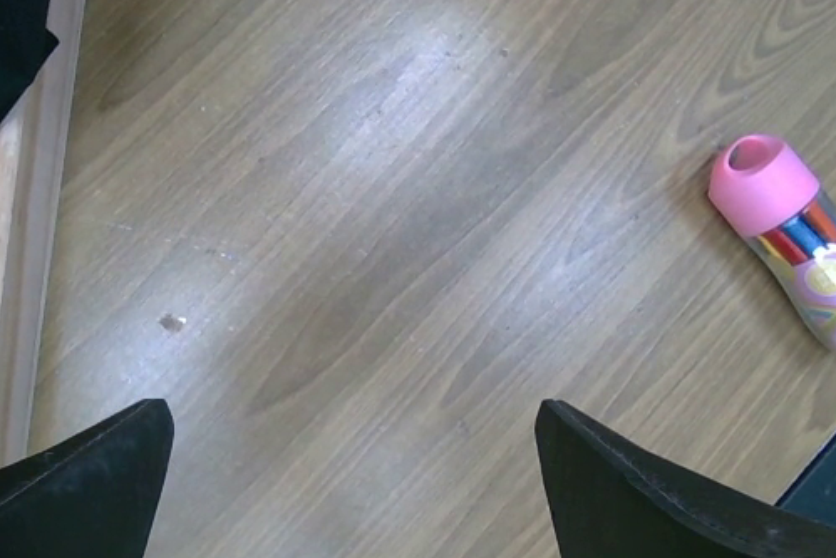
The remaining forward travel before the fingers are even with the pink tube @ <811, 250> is 15.6cm.
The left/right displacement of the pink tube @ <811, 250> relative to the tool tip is 22.0cm right.
